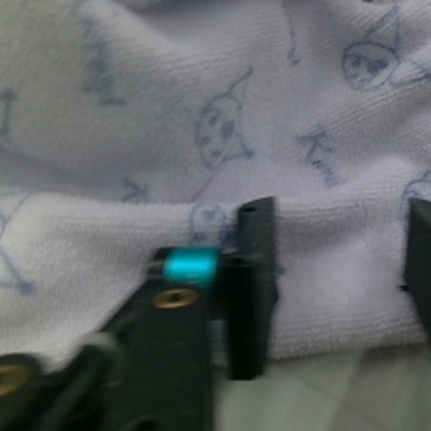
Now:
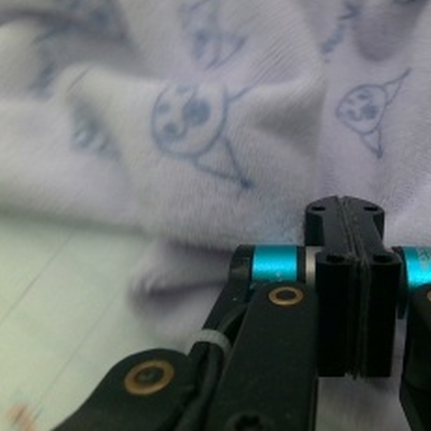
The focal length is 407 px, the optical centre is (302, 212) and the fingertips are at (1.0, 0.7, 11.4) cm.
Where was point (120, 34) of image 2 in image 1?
[13, 148]
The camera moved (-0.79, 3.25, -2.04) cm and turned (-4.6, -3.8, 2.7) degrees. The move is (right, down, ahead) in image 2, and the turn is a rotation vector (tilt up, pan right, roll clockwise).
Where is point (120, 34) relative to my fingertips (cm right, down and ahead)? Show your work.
In image 1: (13, 148)
Lens distortion: small
Without the rotation = (13, 148) rotated by (4.6, 3.8, -2.7) degrees = (45, 130)
Parallax in y = 130 - 34 = 96 px
Pixels from centre = 130 - 212 = -82 px
Depth = (focal length * move down - pixels from centre * move ahead) / parallax = (407 * 3.25 - (-82) * (-2.04)) / 96 = (1322.75 - 167.28) / 96 = 1155.47 / 96 = 12.0 cm
Right of the camera = (x - centre x) * depth / focal length = (120 - 302) * 12.0 / 407 = -5.4 cm
Down from the camera = (y - centre y) * depth / focal length = (34 - 212) * 12.0 / 407 = -5.2 cm
Offset = (right, down, depth) - fingertips = (-5.4, -5.2, 12.0) - (1.0, 0.7, 11.4) = (-6.4, -5.9, 0.6) cm
Would the fingertips close on that exact spot? no
